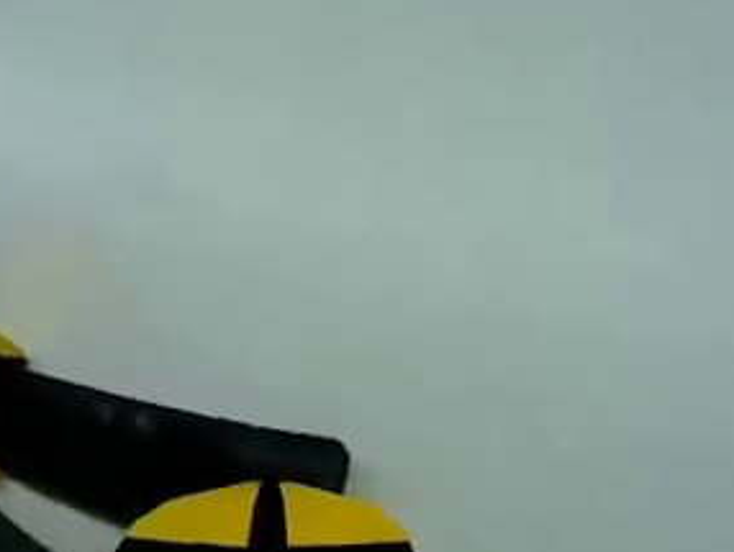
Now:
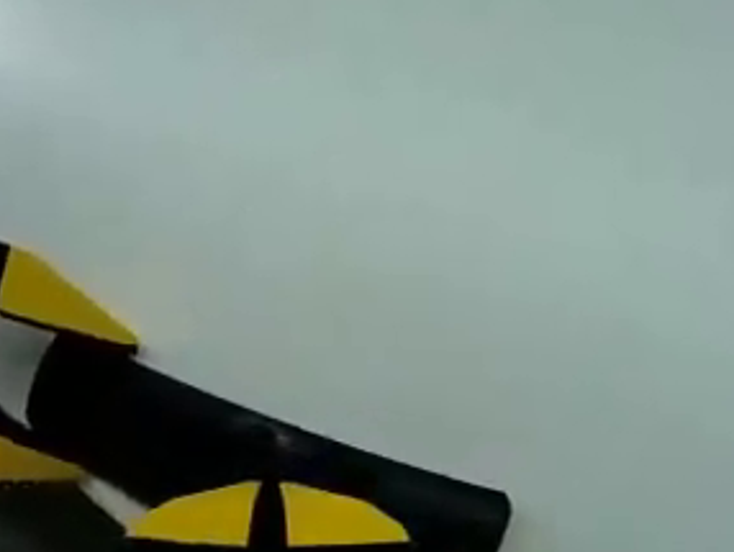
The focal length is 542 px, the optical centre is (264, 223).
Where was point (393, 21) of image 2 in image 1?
[258, 37]
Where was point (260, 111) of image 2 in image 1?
[138, 136]
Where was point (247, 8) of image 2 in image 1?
[127, 40]
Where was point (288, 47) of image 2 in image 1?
[163, 73]
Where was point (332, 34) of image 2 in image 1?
[202, 56]
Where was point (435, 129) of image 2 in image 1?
[295, 133]
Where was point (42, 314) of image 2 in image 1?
out of view
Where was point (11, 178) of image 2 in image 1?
out of view
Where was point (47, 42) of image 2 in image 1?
out of view
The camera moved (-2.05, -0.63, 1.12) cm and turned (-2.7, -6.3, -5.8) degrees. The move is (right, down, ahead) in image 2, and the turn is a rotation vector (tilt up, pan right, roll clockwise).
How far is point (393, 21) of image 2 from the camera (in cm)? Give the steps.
In image 1: (258, 37)
Lens distortion: too large to triangulate
Estimated depth ≈ 18.8 cm
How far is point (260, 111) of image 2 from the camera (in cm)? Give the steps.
In image 1: (138, 136)
Lens distortion: small
With the camera's turn undone = (138, 136) rotated by (2.7, 6.3, 5.8) degrees = (209, 102)
Parallax in x = 209 − 260 = -51 px
Pixels from centre = 209 − 264 = -55 px
Depth = (focal length × move right − pixels from centre × move ahead) / parallax = (542 × (-2.05) − (-55) × 1.12) / (-51) = (-1111.1 − (-61.6)) / (-51) = -1049.5 / (-51) = 20.6 cm
